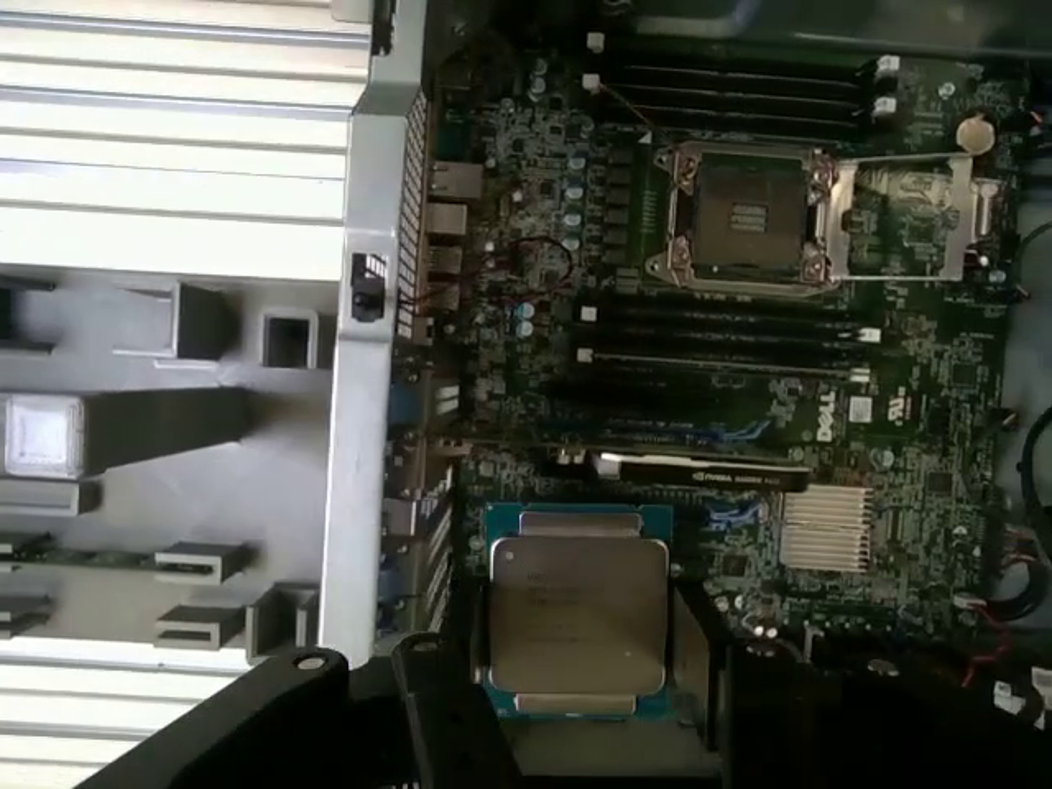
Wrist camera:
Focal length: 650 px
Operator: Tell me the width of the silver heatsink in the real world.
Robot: 1.8 in or so.
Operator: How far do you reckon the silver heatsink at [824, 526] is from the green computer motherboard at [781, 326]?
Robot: Estimated: 4.2 in.
